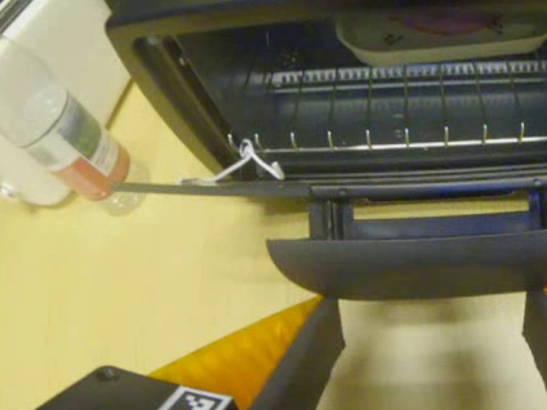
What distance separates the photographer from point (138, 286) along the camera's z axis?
313 mm

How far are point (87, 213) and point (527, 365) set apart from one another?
0.370 meters

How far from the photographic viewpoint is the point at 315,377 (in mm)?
128

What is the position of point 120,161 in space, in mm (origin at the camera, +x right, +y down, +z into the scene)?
(-132, -33, 334)

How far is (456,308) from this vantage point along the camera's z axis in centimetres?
22.9

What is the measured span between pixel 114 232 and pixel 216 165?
15.9 cm

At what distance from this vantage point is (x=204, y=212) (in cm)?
31.9

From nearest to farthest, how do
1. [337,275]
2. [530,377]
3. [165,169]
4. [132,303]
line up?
[337,275] → [530,377] → [132,303] → [165,169]

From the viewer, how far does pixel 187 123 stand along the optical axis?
0.208 m

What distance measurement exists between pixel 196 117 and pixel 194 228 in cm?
12.8

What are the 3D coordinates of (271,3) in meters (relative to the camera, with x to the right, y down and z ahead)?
(-0.005, -0.078, 0.130)

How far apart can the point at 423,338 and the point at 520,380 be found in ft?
0.220

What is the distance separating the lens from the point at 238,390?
0.103 m

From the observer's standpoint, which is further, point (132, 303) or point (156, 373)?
point (132, 303)

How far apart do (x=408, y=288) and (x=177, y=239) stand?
0.729 ft

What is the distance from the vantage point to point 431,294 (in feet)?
0.429

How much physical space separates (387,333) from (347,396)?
0.179 feet

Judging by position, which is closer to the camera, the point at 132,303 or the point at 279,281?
the point at 279,281

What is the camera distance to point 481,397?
0.658 feet

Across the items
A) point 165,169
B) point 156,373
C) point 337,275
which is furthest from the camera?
point 165,169

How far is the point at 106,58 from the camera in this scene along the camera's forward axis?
16.07 inches

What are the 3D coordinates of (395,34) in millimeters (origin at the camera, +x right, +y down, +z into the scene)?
(75, -126, 237)

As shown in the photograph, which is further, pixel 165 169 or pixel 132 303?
pixel 165 169
